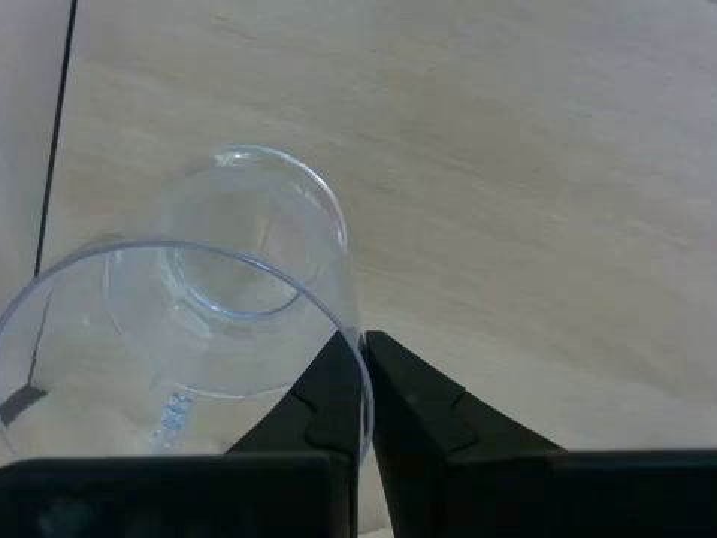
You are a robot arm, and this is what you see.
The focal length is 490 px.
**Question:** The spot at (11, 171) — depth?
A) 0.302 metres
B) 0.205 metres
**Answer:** B

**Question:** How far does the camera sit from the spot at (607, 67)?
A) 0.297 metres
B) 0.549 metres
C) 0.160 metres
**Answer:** C

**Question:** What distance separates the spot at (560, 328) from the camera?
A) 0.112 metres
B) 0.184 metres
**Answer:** B

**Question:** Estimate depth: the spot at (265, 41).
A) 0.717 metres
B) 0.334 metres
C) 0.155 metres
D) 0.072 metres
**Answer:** C

